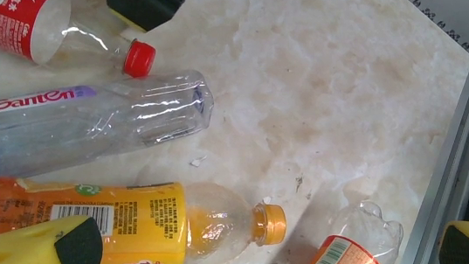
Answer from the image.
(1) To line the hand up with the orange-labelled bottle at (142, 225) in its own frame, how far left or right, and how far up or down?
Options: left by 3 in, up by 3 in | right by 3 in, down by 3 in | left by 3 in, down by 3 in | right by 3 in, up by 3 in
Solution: left by 3 in, down by 3 in
